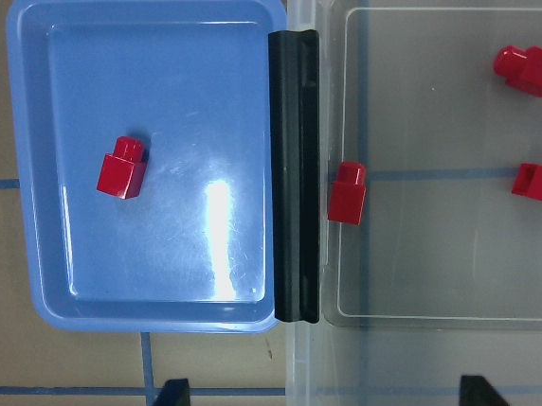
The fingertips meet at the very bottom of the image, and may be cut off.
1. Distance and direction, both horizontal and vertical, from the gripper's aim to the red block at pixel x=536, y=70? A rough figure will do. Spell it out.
right: twenty centimetres, up: seventeen centimetres
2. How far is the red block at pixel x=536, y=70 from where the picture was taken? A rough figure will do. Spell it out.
thirty-eight centimetres
